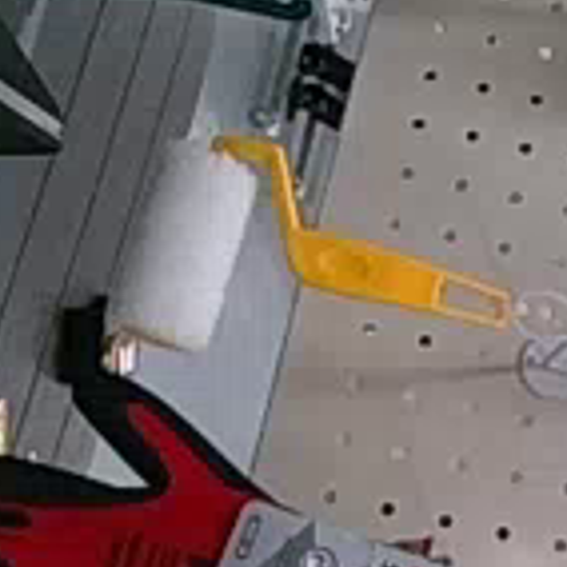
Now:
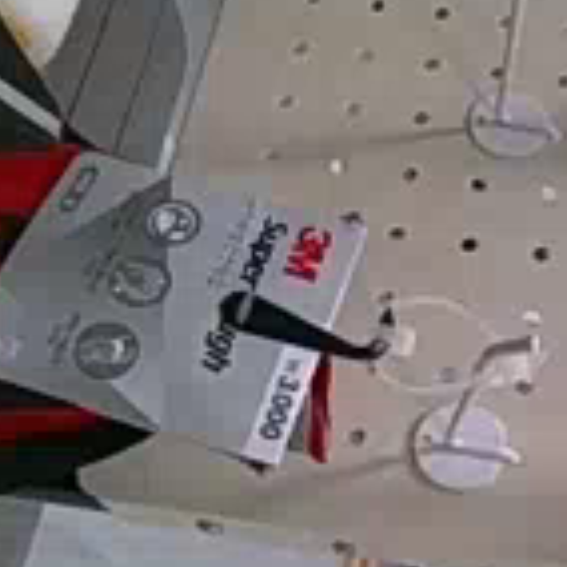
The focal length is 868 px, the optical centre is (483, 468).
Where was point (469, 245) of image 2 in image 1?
[513, 473]
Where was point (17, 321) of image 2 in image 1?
out of view
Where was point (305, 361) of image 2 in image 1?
out of view
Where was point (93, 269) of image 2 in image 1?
out of view
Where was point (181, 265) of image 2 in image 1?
out of view
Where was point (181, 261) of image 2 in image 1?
out of view
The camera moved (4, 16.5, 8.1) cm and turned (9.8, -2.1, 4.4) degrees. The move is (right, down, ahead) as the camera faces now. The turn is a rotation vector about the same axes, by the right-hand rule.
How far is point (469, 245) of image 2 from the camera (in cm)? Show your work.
In image 1: (513, 473)
Lens distortion: small
With the camera's turn undone = (513, 473) rotated by (-9.8, 2.1, -4.4) degrees = (552, 619)
Disparity in y = 619 - 245 = 374 px
Pixels from centre = 619 - 468 = 151 px
Depth = (focal length * move down - pixels from centre * move ahead) / disparity = (868 * 16.5 - 151 * 8.1) / 374 = (14322 - 1223.1) / 374 = 13098.9 / 374 = 35.0 cm
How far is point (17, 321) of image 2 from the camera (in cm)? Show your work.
In image 1: out of view, so can't triangulate
Depth ≈ 21.9 cm
